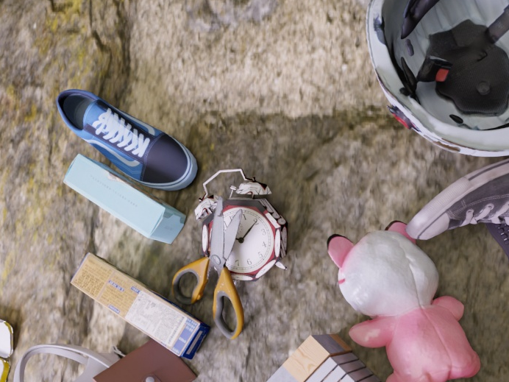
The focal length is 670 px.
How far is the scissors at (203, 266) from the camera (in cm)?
88.9
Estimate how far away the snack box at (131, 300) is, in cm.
96.4
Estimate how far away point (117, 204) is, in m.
0.956
